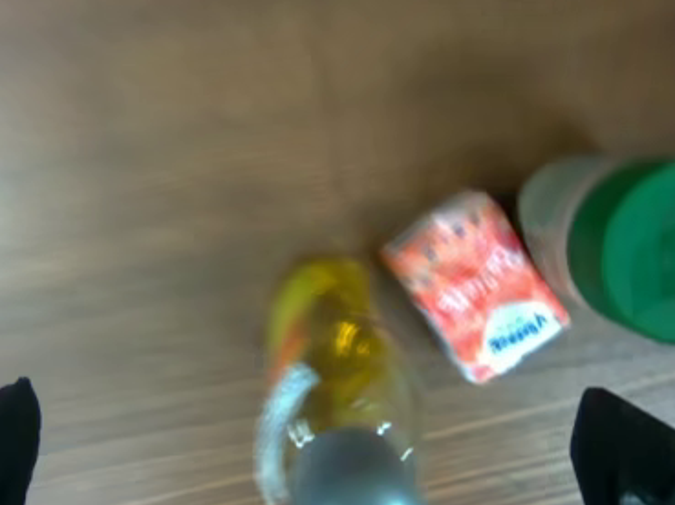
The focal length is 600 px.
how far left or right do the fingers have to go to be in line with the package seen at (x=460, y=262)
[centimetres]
6.7 to the right

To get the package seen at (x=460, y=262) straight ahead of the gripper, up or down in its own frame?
down

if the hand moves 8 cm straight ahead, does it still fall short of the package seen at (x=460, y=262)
Yes

